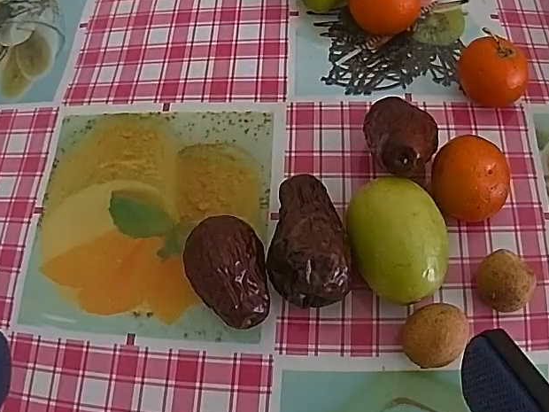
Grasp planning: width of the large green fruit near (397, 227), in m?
0.037 m
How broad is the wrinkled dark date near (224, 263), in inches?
1.2 in
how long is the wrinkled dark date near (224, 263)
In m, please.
0.044 m
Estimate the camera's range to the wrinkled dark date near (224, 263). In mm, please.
201 mm
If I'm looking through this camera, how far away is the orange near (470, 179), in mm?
206 mm
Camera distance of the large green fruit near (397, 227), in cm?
19.3 cm
